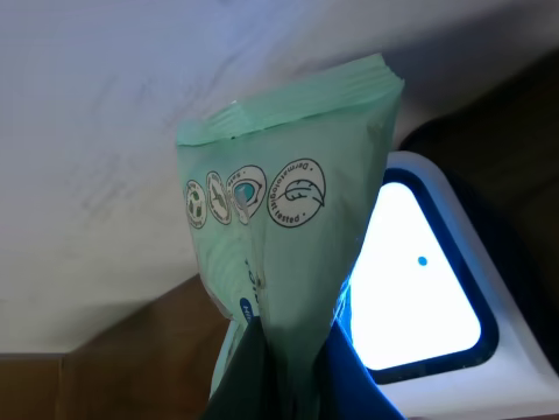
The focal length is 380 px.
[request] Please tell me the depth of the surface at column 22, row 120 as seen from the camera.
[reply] 213 mm.
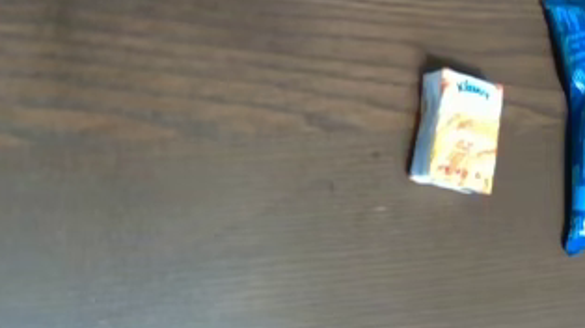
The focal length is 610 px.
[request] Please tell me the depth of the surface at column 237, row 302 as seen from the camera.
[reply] 364 mm.
